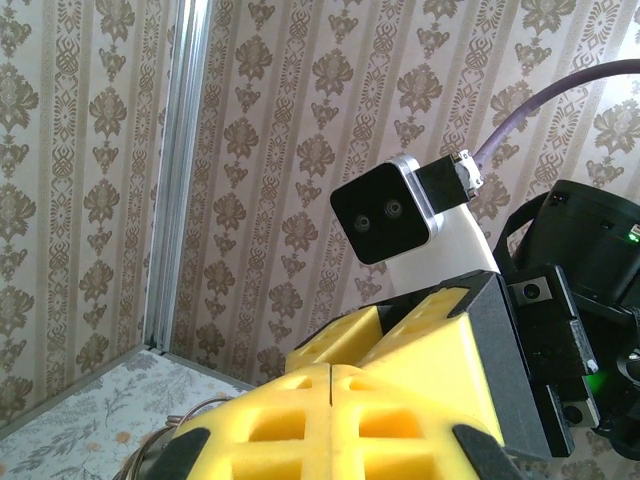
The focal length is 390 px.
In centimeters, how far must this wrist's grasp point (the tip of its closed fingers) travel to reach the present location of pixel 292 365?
4.1

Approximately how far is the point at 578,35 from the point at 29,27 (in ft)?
2.255

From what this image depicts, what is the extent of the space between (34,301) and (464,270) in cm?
59.5

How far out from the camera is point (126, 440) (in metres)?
0.542

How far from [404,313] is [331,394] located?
102mm

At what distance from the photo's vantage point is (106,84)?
0.552 metres

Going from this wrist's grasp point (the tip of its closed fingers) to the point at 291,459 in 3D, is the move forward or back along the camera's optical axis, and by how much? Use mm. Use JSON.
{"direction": "back", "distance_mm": 36}

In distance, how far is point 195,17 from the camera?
64.9cm

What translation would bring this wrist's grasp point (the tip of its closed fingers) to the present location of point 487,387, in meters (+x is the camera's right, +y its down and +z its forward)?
(0.041, 0.004, 0.007)

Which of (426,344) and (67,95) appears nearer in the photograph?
(426,344)

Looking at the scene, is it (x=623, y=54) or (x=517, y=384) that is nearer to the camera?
(x=517, y=384)

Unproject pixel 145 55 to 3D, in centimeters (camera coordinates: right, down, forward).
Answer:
(-27.9, -29.0, 60.4)

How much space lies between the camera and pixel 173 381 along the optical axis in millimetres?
680

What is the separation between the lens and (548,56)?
539 millimetres

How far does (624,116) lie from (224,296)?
2.325 feet

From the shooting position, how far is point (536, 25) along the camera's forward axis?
1.760 ft

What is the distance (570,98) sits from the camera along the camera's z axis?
542mm

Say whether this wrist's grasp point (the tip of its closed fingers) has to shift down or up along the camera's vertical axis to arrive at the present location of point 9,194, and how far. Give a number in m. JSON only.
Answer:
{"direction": "up", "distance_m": 0.090}

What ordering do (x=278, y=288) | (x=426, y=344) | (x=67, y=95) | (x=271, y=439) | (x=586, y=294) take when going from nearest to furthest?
(x=271, y=439)
(x=426, y=344)
(x=586, y=294)
(x=67, y=95)
(x=278, y=288)

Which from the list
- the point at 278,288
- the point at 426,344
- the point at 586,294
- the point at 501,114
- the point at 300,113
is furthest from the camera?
the point at 278,288

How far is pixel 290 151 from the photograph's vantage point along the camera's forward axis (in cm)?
67.0

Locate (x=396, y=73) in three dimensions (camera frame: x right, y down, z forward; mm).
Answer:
(113, -258, 599)

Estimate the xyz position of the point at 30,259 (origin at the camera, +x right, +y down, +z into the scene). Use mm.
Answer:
(-392, 25, 516)

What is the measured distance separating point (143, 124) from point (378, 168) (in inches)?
23.09

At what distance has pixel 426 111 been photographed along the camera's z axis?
598 mm

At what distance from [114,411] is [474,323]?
646mm

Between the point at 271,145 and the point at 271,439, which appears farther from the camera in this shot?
the point at 271,145
